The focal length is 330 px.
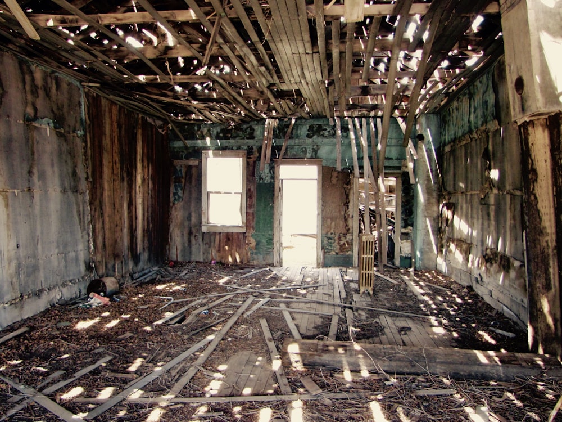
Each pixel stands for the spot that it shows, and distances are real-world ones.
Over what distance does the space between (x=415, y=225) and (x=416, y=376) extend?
494 cm

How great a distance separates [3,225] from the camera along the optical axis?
394 cm

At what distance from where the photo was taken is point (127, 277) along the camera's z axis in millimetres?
6258

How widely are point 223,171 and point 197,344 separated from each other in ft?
16.3

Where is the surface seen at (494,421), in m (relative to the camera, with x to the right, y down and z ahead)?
(1.54, 1.52, 2.39)

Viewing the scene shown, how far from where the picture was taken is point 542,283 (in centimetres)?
302

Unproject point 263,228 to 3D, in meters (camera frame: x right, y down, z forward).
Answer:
(-0.40, 0.40, 7.77)

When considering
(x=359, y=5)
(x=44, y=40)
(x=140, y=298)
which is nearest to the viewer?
(x=359, y=5)

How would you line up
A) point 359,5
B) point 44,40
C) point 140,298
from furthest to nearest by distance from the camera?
1. point 140,298
2. point 44,40
3. point 359,5

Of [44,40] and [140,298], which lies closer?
[44,40]

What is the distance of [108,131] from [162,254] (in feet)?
10.3

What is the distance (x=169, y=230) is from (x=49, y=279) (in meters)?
3.43

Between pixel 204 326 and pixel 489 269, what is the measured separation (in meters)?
4.20

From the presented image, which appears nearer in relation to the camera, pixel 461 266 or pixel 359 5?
pixel 359 5

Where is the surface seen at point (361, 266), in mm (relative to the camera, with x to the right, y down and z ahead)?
(1343, 938, 5543)

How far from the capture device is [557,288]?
2.94 metres

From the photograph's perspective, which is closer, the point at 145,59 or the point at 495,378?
the point at 495,378

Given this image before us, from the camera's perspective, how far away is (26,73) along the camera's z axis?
430 cm

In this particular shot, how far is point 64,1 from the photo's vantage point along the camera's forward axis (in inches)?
118

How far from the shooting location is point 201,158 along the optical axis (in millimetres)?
7914

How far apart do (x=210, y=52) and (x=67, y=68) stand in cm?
233

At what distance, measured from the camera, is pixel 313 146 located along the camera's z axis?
761cm

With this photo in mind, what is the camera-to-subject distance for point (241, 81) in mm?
5160
